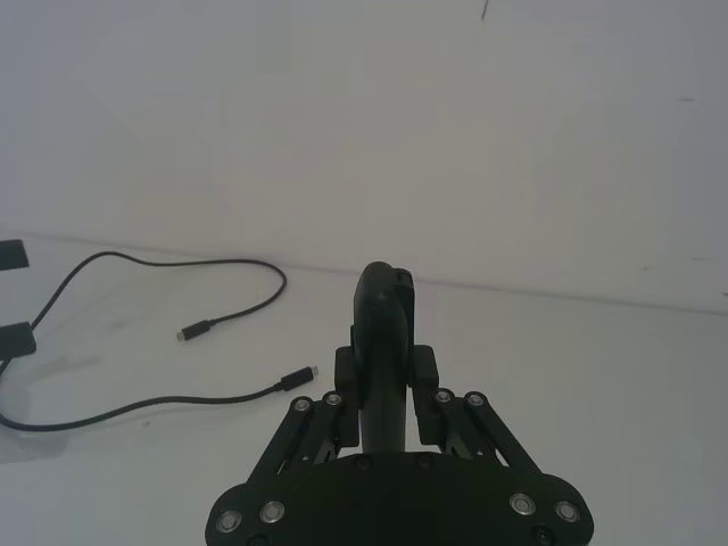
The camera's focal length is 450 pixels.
direct distance the spot at pixel (283, 152)–the black pen located at (383, 313): 19 inches
the spot at pixel (540, 447)/the black pen located at (383, 313) farther from lens: the spot at pixel (540, 447)
camera depth of the spot at pixel (141, 258): 26 inches
depth reading for the spot at pixel (529, 282): 23 inches
further back: the spot at pixel (283, 152) or the spot at pixel (428, 357): the spot at pixel (283, 152)
the spot at pixel (496, 154) range from camera: 21 inches
the spot at pixel (629, 327) depth: 20 inches
